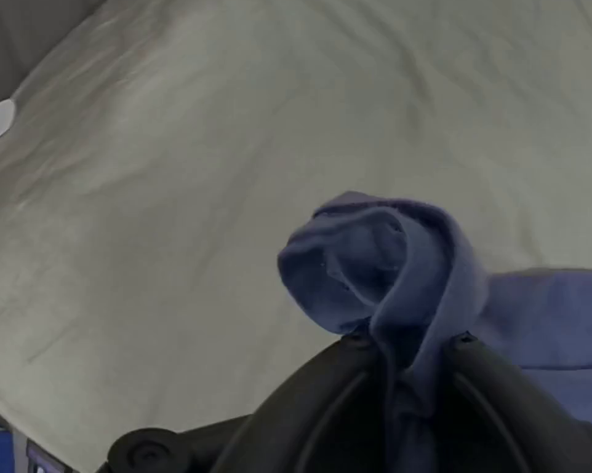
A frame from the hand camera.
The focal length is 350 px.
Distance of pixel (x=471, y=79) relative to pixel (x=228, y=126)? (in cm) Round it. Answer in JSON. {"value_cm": 28}
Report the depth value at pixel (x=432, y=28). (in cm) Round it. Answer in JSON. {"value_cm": 40}
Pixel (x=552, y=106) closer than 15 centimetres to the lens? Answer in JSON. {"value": false}
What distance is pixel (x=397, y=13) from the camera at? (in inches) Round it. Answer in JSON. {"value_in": 16}
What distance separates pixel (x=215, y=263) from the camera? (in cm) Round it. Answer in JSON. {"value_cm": 27}
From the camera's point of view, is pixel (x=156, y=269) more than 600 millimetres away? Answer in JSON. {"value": false}
